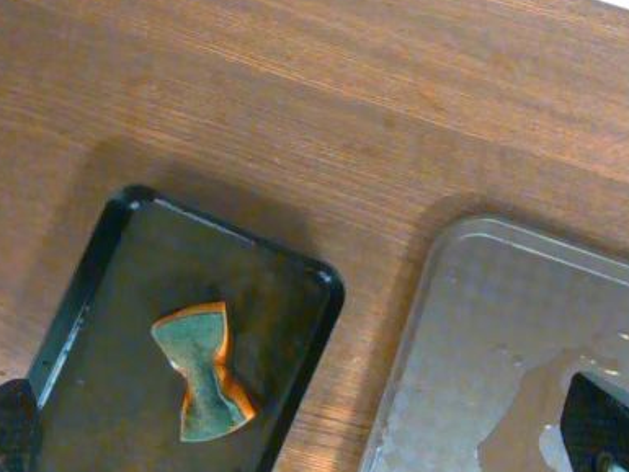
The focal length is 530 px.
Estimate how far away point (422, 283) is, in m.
0.428
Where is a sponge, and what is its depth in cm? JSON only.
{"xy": [203, 394], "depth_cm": 38.8}
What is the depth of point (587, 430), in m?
0.089
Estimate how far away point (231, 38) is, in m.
0.446
